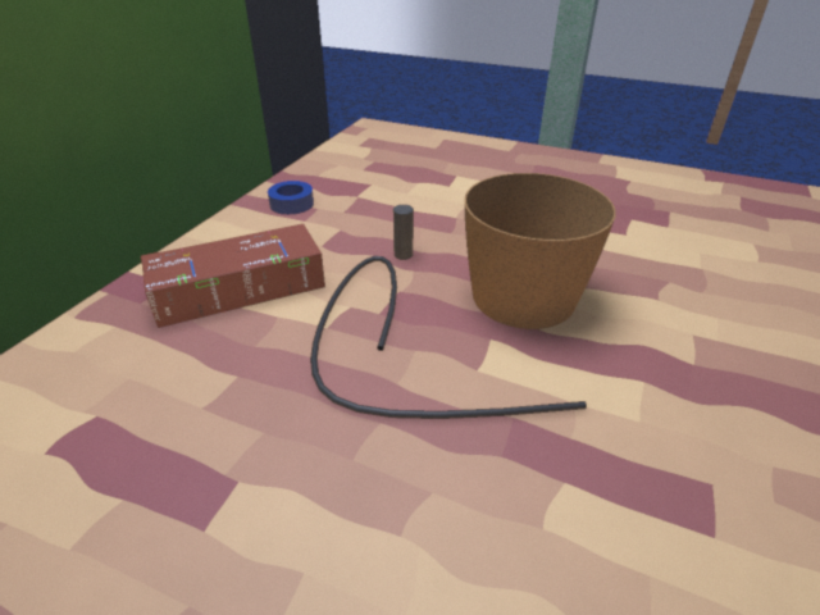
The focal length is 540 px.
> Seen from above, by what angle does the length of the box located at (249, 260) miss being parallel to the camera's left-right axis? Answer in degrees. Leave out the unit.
24
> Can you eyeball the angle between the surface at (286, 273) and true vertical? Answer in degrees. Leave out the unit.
0
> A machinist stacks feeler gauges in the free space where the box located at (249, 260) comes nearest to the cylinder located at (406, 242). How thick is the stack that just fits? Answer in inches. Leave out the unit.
3
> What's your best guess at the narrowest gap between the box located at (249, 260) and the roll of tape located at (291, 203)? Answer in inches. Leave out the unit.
4
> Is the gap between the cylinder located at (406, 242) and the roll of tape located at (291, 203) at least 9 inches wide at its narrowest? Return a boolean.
false
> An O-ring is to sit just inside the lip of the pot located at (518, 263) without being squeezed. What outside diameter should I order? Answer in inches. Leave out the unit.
5
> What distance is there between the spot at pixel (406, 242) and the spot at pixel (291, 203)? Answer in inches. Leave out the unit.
6
